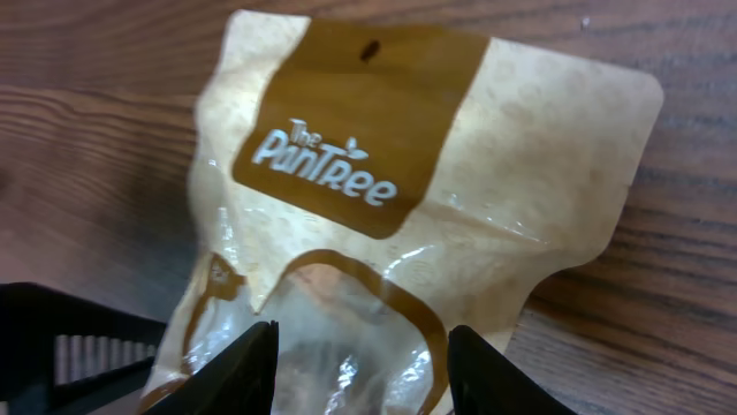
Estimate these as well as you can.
The gap from the gripper tips to the bag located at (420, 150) is around 6 centimeters.
